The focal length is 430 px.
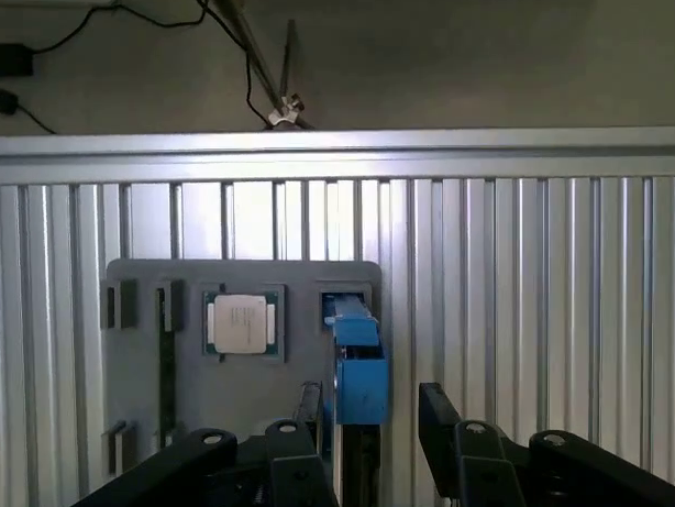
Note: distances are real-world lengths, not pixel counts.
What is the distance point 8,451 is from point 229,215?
25.1 cm

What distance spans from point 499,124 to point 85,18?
1.152m

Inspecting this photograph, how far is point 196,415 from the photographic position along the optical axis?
12.64 inches

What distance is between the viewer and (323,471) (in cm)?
8.3

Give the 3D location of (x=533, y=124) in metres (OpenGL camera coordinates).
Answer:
(0.525, 0.344, -1.155)

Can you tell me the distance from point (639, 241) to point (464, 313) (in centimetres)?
14.4

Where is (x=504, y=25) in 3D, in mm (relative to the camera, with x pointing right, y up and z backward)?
(447, 612, -1162)

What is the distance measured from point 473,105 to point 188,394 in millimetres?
1080

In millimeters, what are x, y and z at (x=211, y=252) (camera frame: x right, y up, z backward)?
(-95, 1, -325)

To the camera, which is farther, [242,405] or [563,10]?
[563,10]

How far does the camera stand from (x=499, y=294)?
1.065ft

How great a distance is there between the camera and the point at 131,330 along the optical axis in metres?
0.320

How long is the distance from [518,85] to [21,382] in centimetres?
123.1

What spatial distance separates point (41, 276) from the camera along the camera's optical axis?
1.075 feet

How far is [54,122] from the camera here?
116.1cm

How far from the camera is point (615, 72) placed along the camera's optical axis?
1160mm

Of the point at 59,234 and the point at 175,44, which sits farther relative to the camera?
the point at 175,44

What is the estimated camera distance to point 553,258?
0.325m

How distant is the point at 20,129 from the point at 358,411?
137.3 centimetres

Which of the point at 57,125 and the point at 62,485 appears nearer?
the point at 62,485

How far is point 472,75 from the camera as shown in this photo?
3.795 feet
